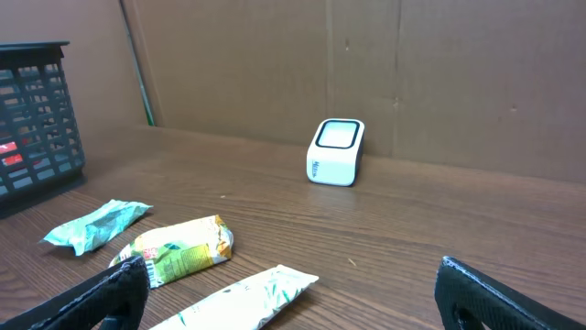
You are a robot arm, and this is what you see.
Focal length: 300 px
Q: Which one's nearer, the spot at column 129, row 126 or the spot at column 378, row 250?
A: the spot at column 378, row 250
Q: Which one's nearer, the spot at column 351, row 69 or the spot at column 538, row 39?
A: the spot at column 538, row 39
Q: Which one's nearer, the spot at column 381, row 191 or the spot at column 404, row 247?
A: the spot at column 404, row 247
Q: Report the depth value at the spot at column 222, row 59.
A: about 787 mm
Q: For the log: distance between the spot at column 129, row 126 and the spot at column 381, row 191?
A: about 910 mm
